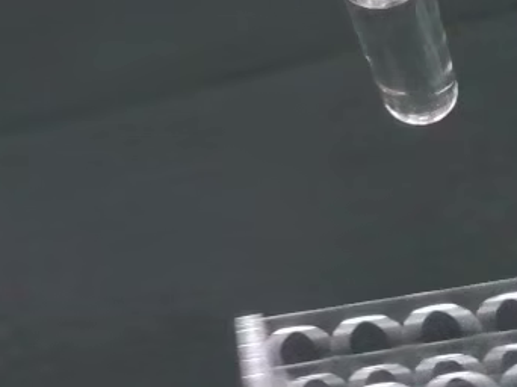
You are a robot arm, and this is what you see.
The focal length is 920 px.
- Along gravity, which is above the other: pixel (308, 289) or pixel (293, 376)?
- Pixel (293, 376)
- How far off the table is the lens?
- 35.8 centimetres
